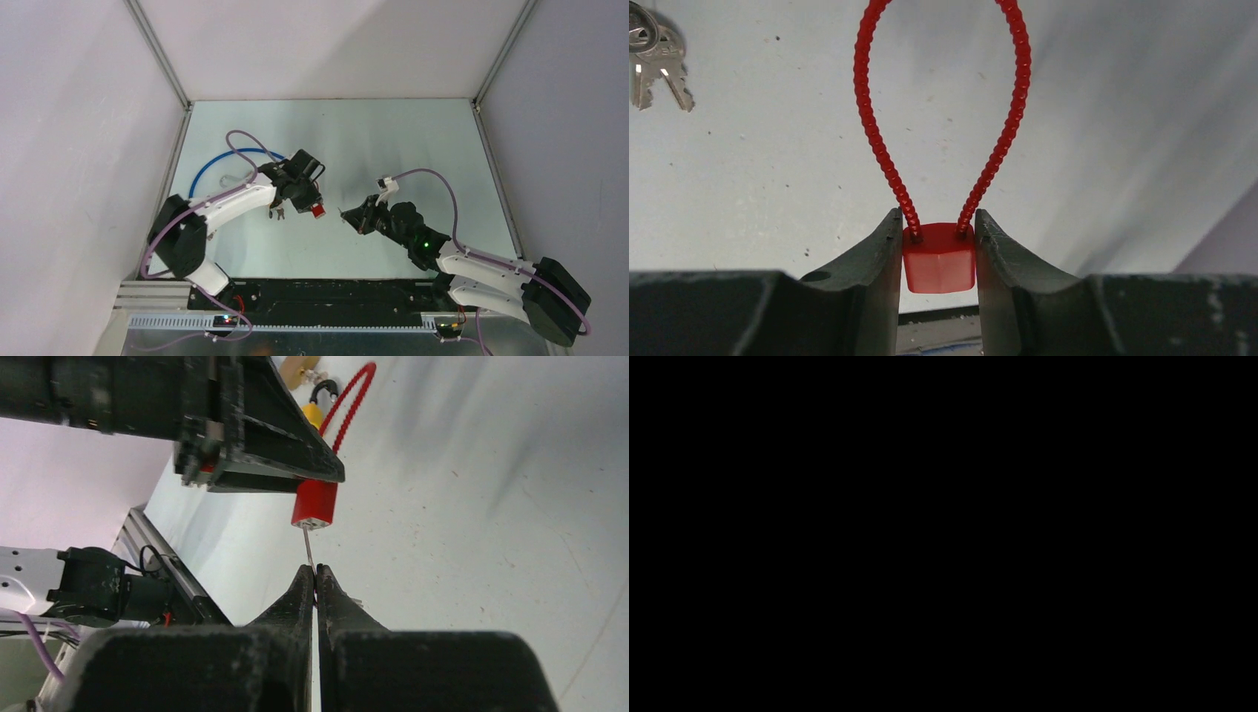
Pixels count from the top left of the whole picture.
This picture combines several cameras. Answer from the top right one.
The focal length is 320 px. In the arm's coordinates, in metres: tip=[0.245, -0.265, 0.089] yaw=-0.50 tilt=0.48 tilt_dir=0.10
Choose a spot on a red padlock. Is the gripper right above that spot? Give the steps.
Red padlock: pixel (938, 259)
Going straight down, the gripper lands at: (894, 141)
Gap right in the image ≈ -0.008 m, ignoring height (the point only appears right of the landing spot because of the viewpoint)
Gap up in the image ≈ -0.010 m
Image right, in the arm's axes = (cos(yaw), sin(yaw)) = (cos(-0.50), sin(-0.50)) = (0.878, -0.479)
Image up, in the arm's axes = (-sin(yaw), cos(yaw)) = (0.479, 0.878)
Move = gap right × image right + gap up × image up = -0.008 × (0.878, -0.479) + (-0.010) × (0.479, 0.878) = (-0.012, -0.005) m
New position = tip + move = (0.245, -0.265) + (-0.012, -0.005) = (0.233, -0.270) m
Distance to move = √((-0.012)² + (-0.005)²) = 0.013 m
Lined up (within 0.02 m)? 0.013 < 0.02, so yes
